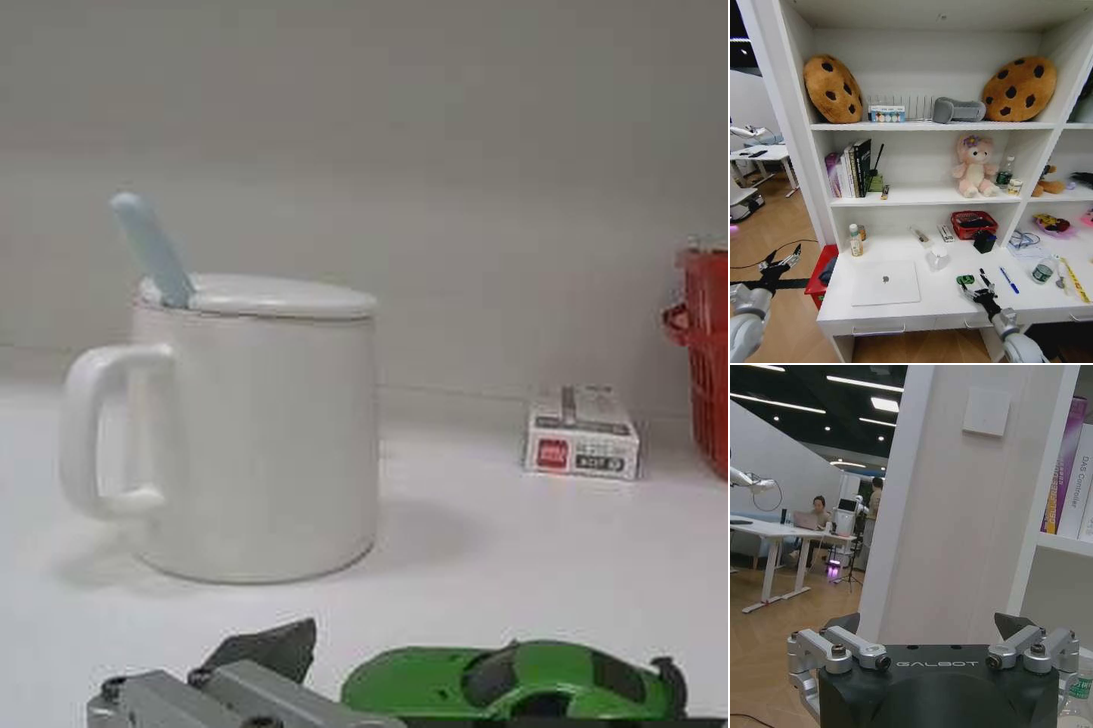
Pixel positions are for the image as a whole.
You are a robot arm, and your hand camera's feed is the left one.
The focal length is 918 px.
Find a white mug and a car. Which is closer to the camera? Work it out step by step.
White mug: pixel (249, 431), depth ≈ 29.2 cm
Car: pixel (516, 682), depth ≈ 20.7 cm
Comparison: 20.7 < 29.2
Closer: car
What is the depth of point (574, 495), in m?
0.44
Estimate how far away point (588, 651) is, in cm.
21.4
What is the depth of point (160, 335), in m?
0.29
